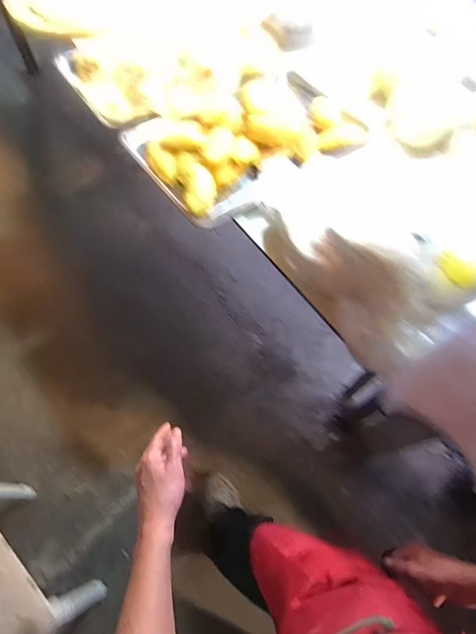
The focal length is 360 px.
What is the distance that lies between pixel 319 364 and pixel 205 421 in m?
0.536

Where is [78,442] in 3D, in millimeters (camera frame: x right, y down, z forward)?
(-623, 492, 1411)

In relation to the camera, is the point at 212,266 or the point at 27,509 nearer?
the point at 27,509

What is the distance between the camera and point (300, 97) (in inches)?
40.18

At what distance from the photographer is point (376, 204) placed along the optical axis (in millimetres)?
955

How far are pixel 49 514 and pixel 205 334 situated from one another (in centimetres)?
89.6

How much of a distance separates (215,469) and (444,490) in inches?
32.30

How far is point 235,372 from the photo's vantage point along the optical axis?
157.9 cm

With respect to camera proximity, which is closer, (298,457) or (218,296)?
(298,457)

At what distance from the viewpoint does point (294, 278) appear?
770 mm

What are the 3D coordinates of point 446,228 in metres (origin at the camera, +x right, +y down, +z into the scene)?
(0.544, -0.230, 0.941)

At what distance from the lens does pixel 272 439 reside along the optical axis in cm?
145.3

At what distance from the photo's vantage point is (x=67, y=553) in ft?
4.101

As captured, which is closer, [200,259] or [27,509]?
[27,509]

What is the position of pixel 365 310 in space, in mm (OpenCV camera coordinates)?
(227, -11, 642)

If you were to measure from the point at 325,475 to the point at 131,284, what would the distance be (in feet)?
3.900

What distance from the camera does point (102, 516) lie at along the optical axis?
1.314 m

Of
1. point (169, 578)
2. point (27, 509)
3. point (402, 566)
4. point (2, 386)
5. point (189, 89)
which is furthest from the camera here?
point (2, 386)

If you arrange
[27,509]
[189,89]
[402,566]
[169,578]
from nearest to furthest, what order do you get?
[169,578]
[402,566]
[189,89]
[27,509]

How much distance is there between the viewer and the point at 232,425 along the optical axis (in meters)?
1.505

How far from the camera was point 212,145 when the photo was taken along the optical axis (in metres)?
0.907

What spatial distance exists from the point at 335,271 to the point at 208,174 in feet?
1.285

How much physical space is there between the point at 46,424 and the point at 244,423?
0.791m
